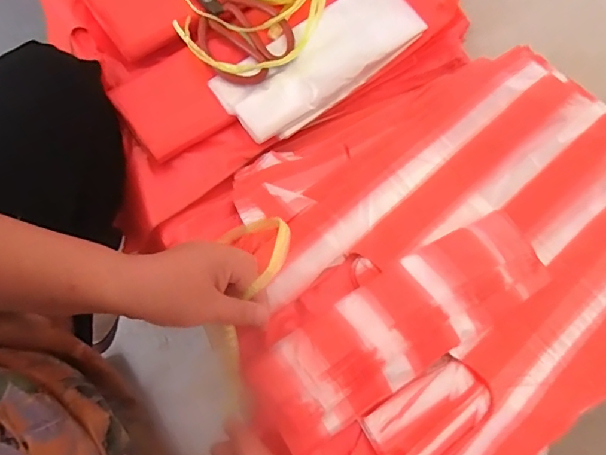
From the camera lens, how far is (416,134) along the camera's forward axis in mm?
544

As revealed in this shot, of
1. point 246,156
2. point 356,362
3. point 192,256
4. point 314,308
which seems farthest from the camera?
point 246,156

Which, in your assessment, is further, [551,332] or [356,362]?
[551,332]

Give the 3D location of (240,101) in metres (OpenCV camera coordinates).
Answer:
(-0.071, -0.143, 0.540)

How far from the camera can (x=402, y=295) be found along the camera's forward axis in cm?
45.9

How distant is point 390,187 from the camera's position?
0.521 meters

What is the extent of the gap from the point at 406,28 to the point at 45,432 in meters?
0.548

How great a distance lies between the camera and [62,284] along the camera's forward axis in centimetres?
33.8

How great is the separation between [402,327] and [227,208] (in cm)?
22.5

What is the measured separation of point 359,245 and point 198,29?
0.316m

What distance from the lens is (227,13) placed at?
571 mm

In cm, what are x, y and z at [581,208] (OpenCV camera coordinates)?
(29.8, -2.1, 53.2)

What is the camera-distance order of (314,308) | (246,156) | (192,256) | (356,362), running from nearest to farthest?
1. (192,256)
2. (356,362)
3. (314,308)
4. (246,156)

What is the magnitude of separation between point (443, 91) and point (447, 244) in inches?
7.51

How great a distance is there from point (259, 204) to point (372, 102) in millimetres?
214

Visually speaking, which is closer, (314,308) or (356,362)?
(356,362)

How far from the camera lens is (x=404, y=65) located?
605 millimetres

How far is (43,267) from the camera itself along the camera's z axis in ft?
1.092

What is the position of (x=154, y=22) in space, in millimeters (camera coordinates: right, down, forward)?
(-174, -240, 550)

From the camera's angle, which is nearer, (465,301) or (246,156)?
(465,301)

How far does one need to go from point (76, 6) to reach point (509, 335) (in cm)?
62.2

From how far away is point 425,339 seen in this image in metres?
0.448

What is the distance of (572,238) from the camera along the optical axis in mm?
526
